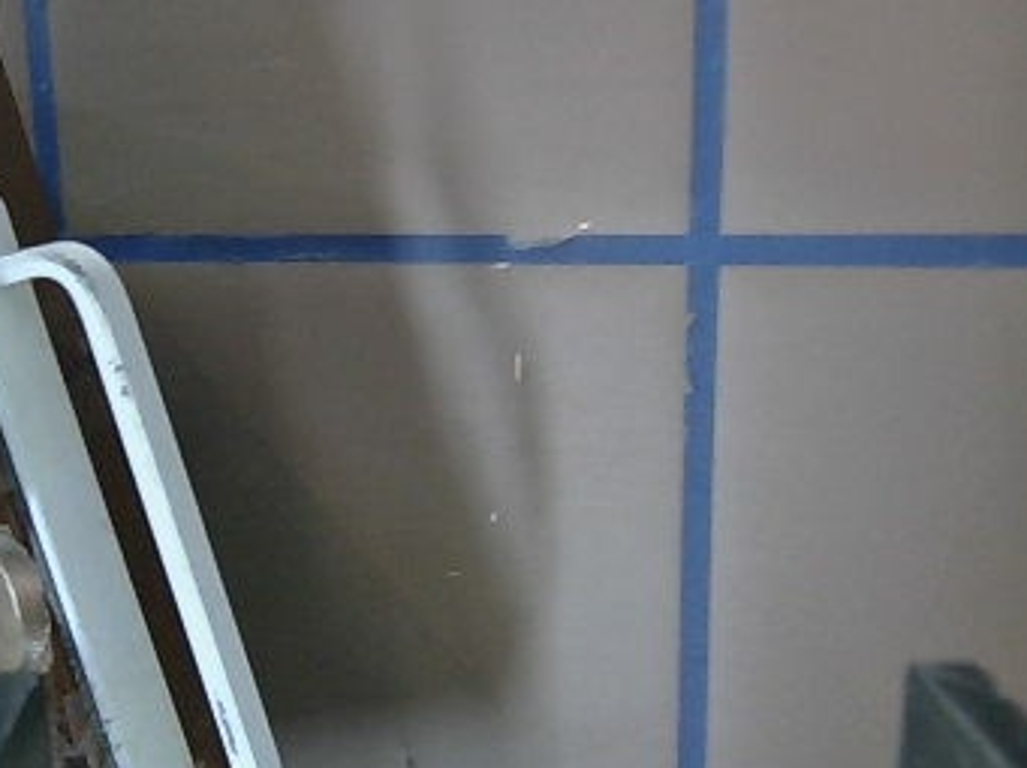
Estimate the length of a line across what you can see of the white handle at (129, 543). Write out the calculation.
Physical span ≈ 3.9 cm
Edges: (48, 570), (200, 520)
Apparent span = √((200 - 48)² + (570 - 520)²) = 160 px
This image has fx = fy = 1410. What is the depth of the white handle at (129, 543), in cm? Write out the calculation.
Distance from the camera = focal length · physical span / apparent span = 1410 · 3.9 / 160 = 34.4 cm
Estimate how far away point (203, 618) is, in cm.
34.4
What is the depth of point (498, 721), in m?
0.493
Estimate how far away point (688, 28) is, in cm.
42.1
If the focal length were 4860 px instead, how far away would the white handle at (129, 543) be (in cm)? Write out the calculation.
Distance from the camera = focal length · physical span / apparent span = 4860 · 3.9 / 160 = 118.5 cm
